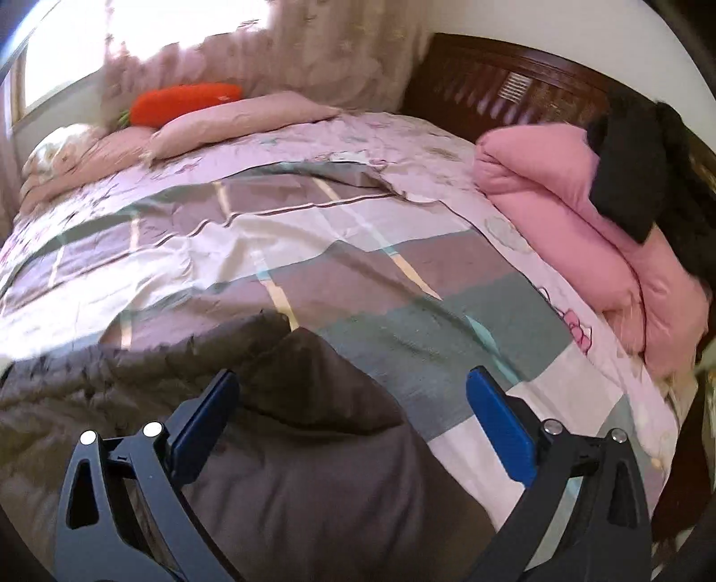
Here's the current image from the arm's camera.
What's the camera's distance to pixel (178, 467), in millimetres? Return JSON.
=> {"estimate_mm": 56}
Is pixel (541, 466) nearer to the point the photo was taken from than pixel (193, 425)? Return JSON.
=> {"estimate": true}
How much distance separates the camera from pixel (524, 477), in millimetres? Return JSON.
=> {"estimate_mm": 56}
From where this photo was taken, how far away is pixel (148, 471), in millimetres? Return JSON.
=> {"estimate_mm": 44}
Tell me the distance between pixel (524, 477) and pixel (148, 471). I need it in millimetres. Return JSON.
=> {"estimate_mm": 104}
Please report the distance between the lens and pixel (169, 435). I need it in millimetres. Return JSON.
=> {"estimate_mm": 63}
